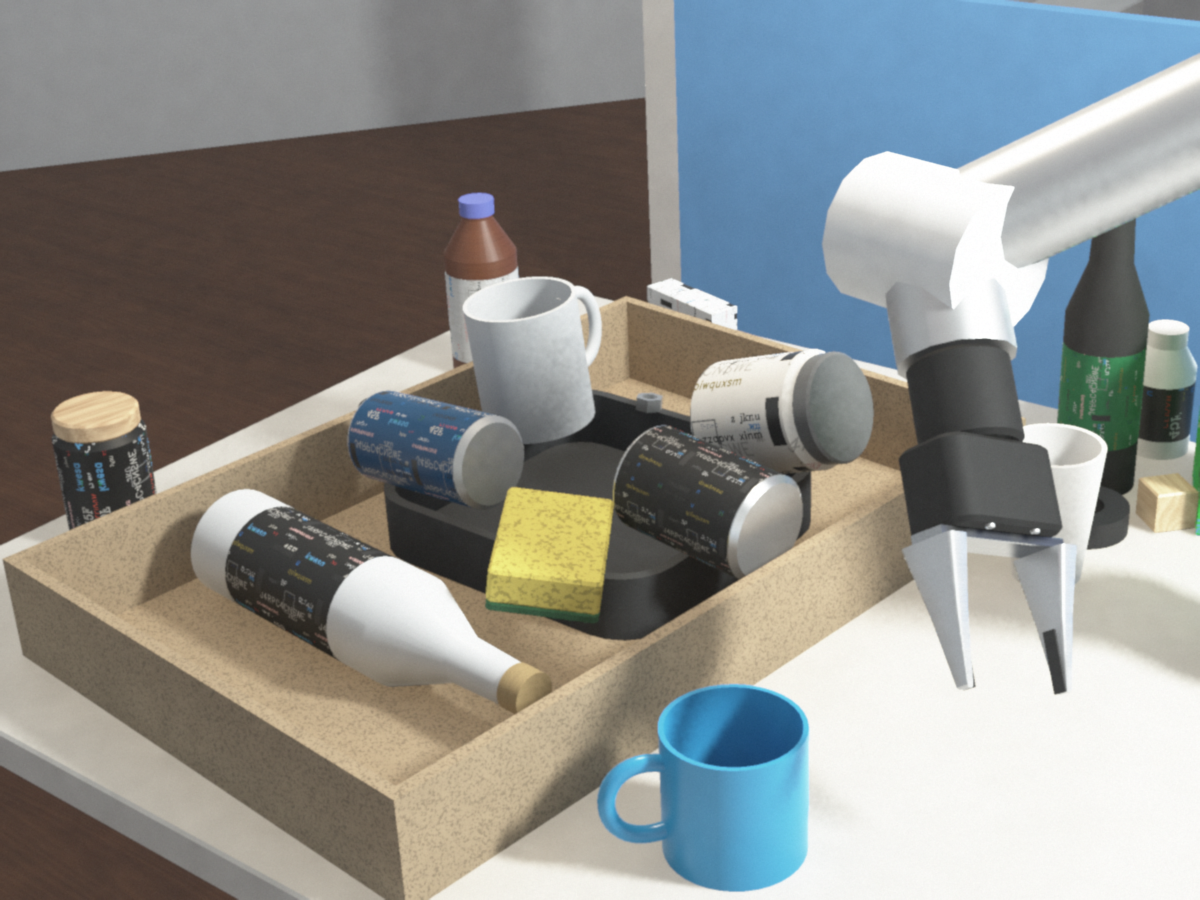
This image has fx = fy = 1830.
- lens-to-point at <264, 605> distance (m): 1.2
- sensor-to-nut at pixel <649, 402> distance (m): 1.4
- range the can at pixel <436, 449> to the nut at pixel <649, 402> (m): 0.2
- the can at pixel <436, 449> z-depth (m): 1.2
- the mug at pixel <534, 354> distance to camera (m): 1.3
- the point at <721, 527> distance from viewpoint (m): 1.2
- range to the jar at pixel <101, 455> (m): 1.3
